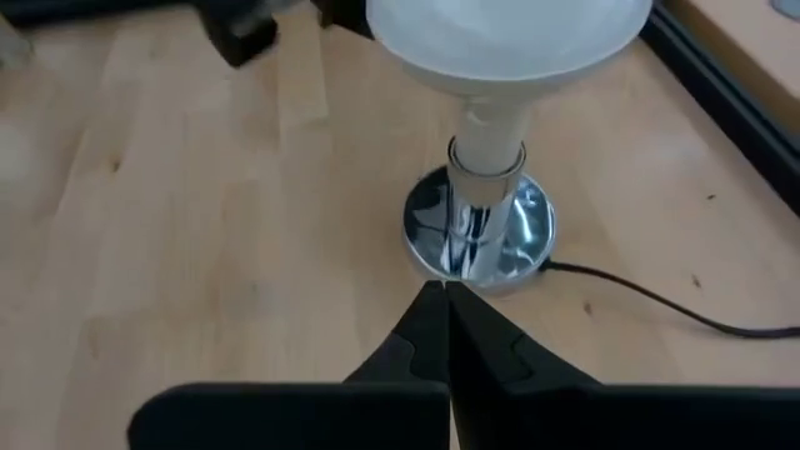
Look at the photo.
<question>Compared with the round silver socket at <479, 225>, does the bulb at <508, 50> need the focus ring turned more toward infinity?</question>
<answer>no</answer>
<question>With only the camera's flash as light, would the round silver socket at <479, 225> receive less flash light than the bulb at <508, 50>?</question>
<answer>yes</answer>
